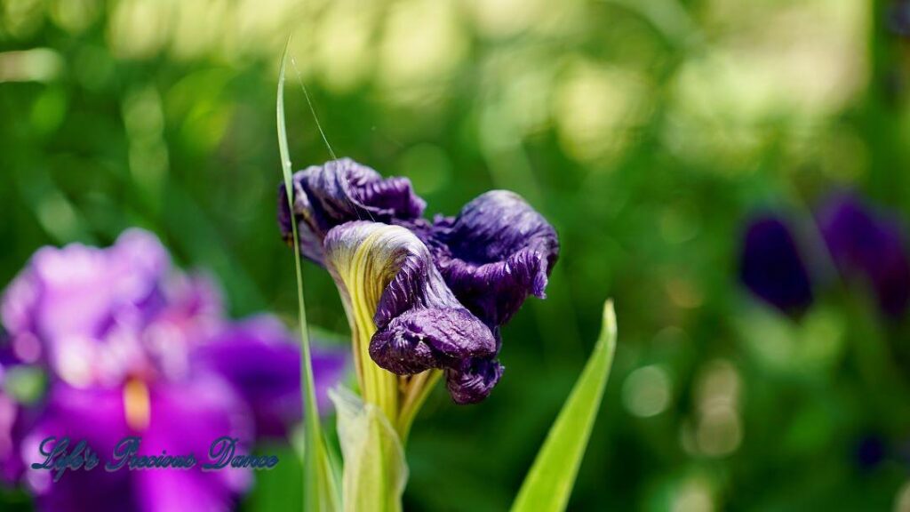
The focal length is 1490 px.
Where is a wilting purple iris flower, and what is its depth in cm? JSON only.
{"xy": [426, 268], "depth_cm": 41.3}
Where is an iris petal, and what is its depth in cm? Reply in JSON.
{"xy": [402, 300], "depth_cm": 40.9}
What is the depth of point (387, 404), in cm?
45.8
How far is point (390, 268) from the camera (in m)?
0.413
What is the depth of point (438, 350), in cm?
39.9
